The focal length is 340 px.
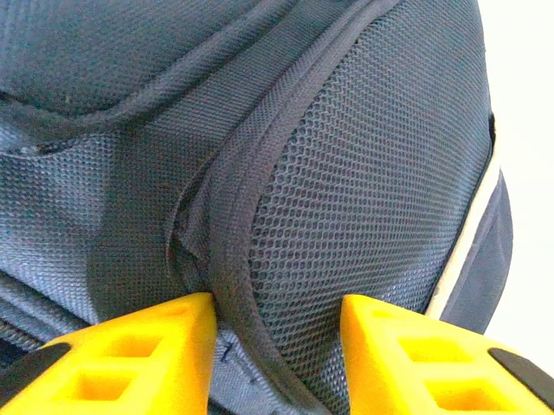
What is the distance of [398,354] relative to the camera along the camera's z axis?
63mm

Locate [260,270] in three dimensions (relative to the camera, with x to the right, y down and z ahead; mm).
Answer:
(-4, 15, 80)

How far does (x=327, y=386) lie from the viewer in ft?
0.302

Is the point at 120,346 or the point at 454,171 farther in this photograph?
the point at 454,171

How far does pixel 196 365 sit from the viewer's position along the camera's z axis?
7.5 cm

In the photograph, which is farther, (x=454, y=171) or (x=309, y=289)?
(x=454, y=171)

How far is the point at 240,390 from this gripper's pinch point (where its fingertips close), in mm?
31

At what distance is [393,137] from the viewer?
102mm

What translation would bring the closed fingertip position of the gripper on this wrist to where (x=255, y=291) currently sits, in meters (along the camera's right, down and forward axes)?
(-0.006, -0.009, -0.015)

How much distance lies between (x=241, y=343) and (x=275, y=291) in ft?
0.058

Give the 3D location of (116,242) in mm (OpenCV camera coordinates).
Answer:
(-40, 9, 85)

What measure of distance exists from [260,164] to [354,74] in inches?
1.47

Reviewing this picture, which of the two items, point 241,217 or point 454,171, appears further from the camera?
point 454,171

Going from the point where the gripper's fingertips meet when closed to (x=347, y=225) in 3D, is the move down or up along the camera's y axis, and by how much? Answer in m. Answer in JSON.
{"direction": "up", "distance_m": 0.024}

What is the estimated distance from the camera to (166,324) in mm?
73

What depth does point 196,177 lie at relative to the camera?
8.9 cm

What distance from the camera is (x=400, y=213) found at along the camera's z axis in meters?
0.108

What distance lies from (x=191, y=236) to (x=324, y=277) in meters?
0.036

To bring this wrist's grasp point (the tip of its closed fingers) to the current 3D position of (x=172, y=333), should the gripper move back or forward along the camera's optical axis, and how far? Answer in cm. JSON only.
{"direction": "back", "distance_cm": 2.5}

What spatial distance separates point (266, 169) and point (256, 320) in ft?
0.118

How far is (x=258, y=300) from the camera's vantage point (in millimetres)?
81

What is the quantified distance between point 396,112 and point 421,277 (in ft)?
0.199

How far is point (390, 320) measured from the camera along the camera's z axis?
76mm

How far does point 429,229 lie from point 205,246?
81 millimetres

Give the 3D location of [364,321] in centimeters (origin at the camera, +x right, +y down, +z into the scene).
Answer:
(2.0, 2.6, 7.5)
